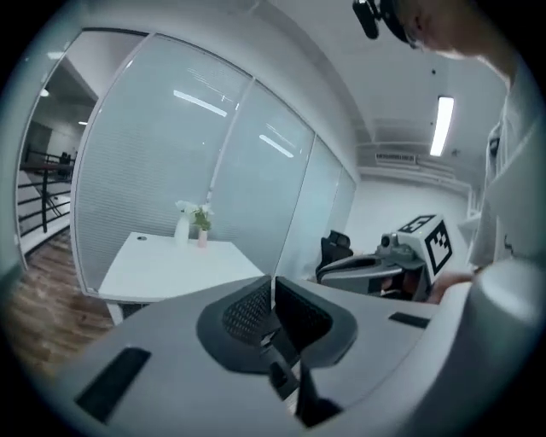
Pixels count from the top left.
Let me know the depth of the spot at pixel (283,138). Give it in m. 1.239
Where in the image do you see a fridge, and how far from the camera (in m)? not found
